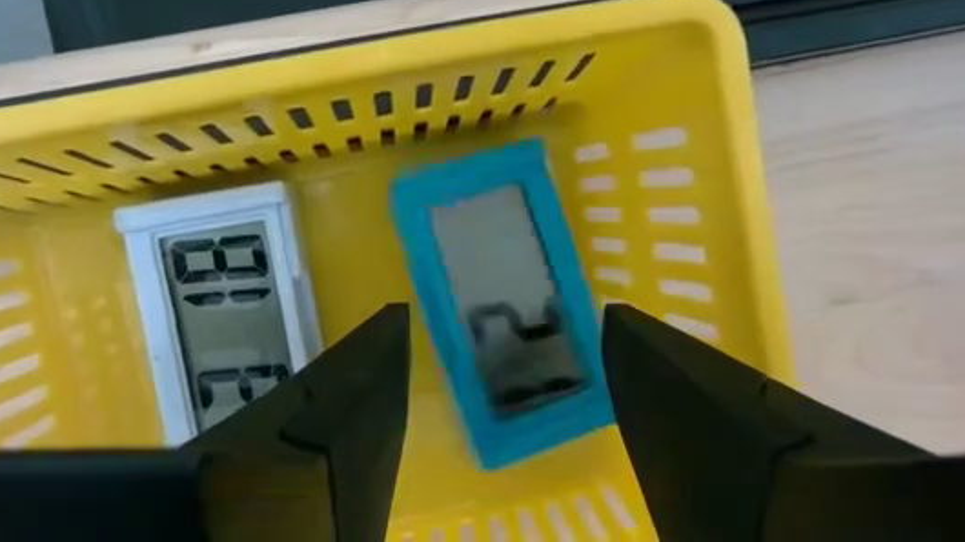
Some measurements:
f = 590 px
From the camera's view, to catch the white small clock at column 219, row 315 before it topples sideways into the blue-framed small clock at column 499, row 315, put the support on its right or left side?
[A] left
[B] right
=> [B] right
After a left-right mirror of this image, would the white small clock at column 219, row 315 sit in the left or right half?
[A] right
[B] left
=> [A] right
